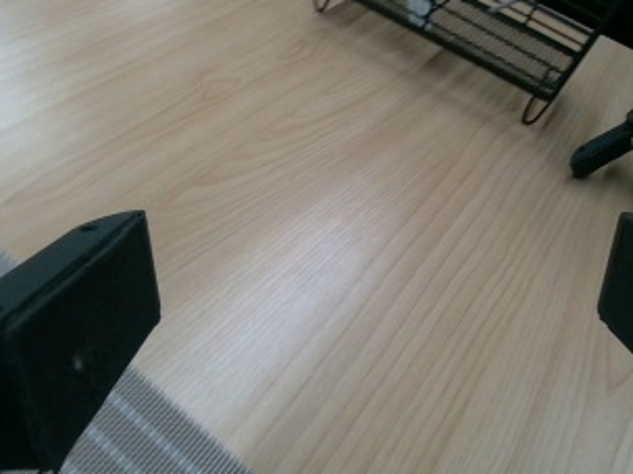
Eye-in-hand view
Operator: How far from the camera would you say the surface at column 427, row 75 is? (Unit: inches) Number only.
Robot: 13.6
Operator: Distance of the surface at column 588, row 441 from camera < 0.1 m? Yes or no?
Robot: no
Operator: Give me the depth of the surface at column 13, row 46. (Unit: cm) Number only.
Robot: 29.9
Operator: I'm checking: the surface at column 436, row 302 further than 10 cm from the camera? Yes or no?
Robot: yes
